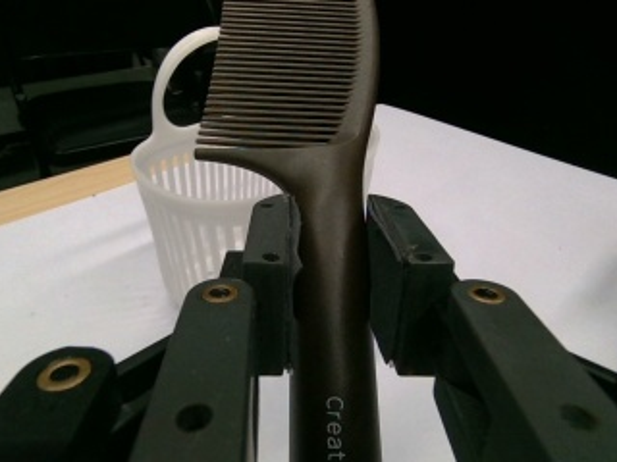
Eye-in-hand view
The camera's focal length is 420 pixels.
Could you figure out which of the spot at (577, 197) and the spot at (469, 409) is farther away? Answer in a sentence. The spot at (577, 197) is deeper.
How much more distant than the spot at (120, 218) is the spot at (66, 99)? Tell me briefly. Roughly 79.2 centimeters.
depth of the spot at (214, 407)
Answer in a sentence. The camera is 4.9 centimeters from the spot at (214, 407).
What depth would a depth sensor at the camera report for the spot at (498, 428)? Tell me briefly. About 5.4 centimeters from the camera.
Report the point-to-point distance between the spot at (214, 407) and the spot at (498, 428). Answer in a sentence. I get 3.6 centimeters.
